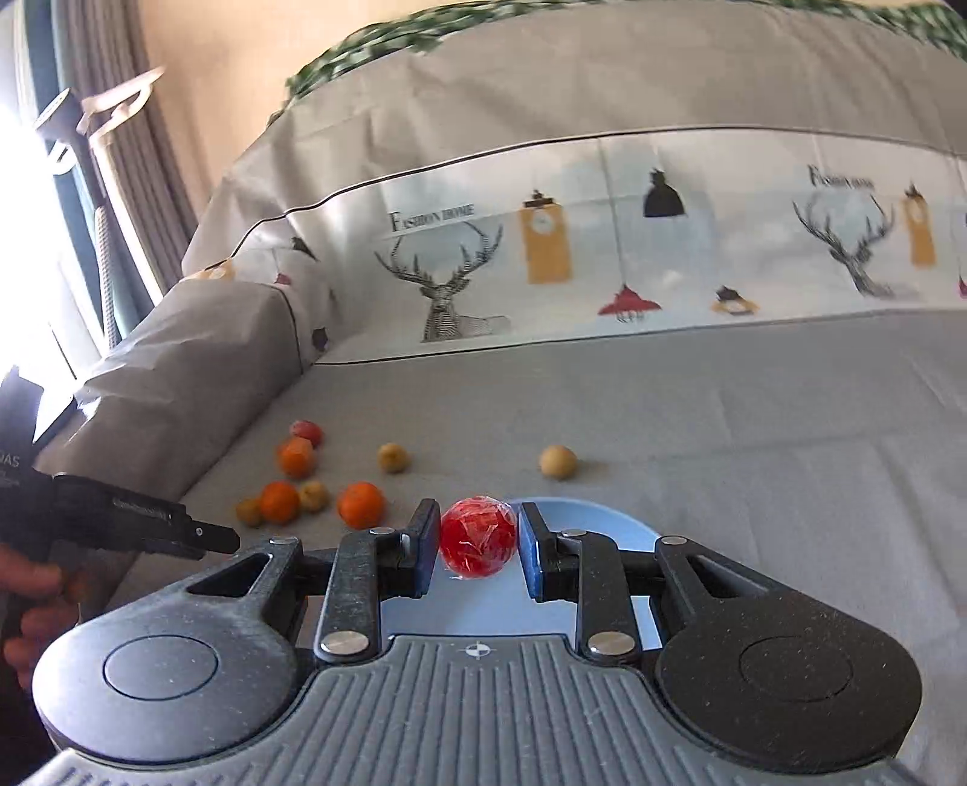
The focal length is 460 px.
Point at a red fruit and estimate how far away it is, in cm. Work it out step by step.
Pixel: (478, 530)
Endpoints: (478, 496), (478, 577)
Size in pixels = 577 − 496 = 81 px
Actual size ≈ 2.4 cm
Depth = focal length × actual size / size in pixels = 460 × 2.4 / 81 = 13.6 cm
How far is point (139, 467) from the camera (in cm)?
33.8
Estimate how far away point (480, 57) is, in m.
0.50
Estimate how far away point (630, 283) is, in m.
0.56
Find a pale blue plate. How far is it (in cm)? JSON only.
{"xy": [458, 607], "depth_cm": 26.9}
